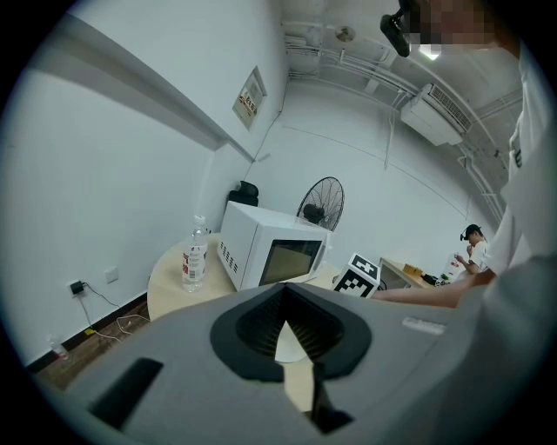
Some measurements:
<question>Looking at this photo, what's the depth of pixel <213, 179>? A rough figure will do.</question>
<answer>Pixel <213, 179> is at a depth of 1123 mm.</answer>
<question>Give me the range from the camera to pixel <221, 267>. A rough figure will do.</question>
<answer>The distance between the lens and pixel <221, 267> is 489 mm.</answer>
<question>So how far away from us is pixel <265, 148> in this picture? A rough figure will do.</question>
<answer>Pixel <265, 148> sits 1717 mm from the camera.</answer>
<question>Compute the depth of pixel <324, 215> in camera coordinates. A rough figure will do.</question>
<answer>Relative to the camera, pixel <324, 215> sits at a depth of 1295 mm.</answer>
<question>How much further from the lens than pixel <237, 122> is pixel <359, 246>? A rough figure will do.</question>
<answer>With pixel <237, 122> set to zero depth, pixel <359, 246> sits at 737 mm.</answer>
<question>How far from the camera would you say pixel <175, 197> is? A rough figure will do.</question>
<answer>The picture puts pixel <175, 197> at a depth of 858 mm.</answer>
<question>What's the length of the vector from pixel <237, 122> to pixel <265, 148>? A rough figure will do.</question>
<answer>Straight-line distance, pixel <237, 122> to pixel <265, 148>: 760 mm.</answer>
